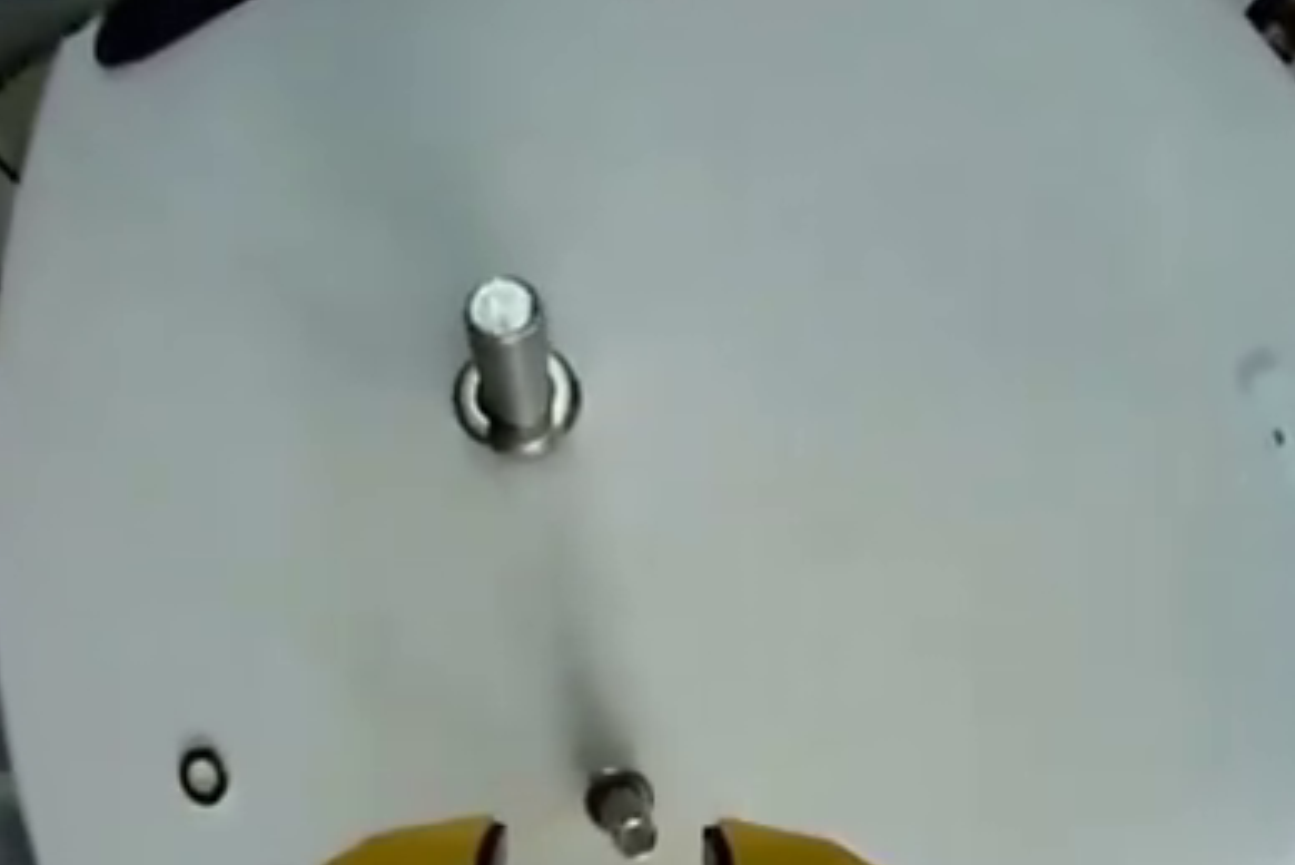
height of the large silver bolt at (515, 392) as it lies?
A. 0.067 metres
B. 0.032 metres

A

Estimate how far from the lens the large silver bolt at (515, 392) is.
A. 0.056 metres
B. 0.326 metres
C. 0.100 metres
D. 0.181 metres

D

